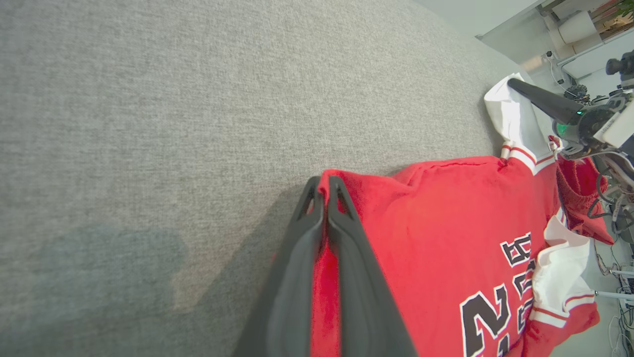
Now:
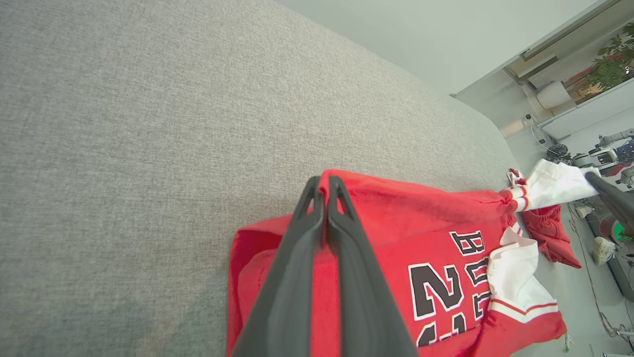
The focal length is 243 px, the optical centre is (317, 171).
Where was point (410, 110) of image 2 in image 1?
[453, 80]
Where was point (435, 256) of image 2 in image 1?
[485, 278]
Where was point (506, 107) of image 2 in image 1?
[527, 43]
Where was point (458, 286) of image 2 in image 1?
[505, 305]
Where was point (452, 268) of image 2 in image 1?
[502, 288]
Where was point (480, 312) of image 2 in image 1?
[522, 323]
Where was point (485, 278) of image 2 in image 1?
[530, 285]
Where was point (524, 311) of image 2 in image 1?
[565, 315]
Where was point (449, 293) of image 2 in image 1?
[497, 317]
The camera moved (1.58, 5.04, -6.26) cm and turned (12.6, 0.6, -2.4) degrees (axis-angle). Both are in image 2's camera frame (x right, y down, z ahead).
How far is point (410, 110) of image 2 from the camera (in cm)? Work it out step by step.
In image 1: (453, 80)
Lens distortion: small
With the camera's turn undone = (453, 80) rotated by (-12.6, -0.6, 2.4) degrees = (445, 143)
Shift in x = 445 − 410 = 35 px
Pixels from centre = 445 − 317 = 128 px
Depth = (focal length × move right − pixels from centre × move ahead) ÷ shift = (243 × 1.58 − 128 × (-6.26)) ÷ 35 = (383.94 − (-801.28)) ÷ 35 = 1185.22 ÷ 35 = 33.9 cm
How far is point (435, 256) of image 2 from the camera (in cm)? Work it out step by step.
In image 1: (485, 278)
Lens distortion: small
With the camera's turn undone = (485, 278) rotated by (-12.6, -0.6, 2.4) degrees = (498, 357)
Shift in y = 357 − 256 = 101 px
Pixels from centre = 357 − 171 = 186 px
Depth = (focal length × move down − pixels from centre × move ahead) ÷ shift = (243 × 5.04 − 186 × (-6.26)) ÷ 101 = (1224.72 − (-1164.36)) ÷ 101 = 2389.08 ÷ 101 = 23.7 cm
